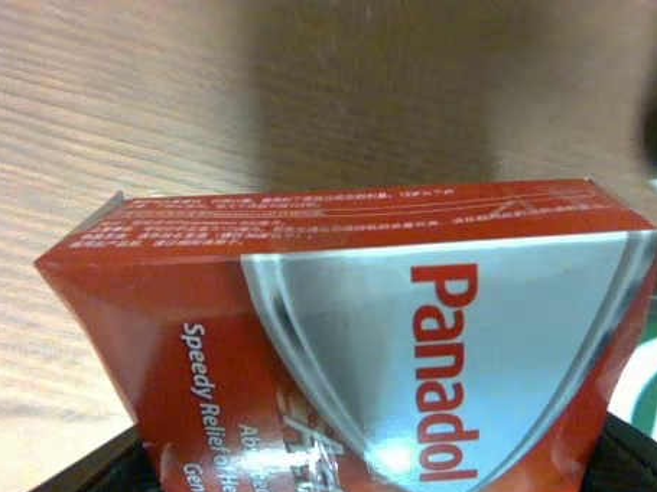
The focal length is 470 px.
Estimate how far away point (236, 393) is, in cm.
6.4
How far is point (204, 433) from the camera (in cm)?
6.8
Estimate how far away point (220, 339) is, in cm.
6.0
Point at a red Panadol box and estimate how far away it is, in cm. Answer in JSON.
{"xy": [366, 341], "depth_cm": 6.0}
